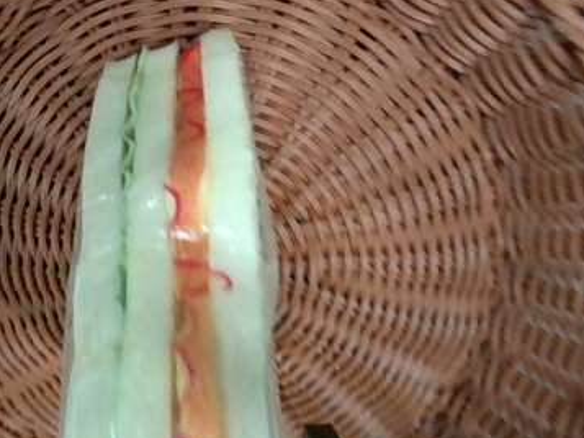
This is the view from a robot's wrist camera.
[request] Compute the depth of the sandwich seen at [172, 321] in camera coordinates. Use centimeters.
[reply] Approximately 15.4 centimetres
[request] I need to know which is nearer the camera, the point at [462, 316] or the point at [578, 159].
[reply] The point at [578, 159]
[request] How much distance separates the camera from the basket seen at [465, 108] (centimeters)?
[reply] Approximately 22.9 centimetres
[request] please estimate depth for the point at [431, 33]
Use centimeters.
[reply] Approximately 21.8 centimetres
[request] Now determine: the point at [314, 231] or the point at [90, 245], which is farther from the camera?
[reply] The point at [314, 231]
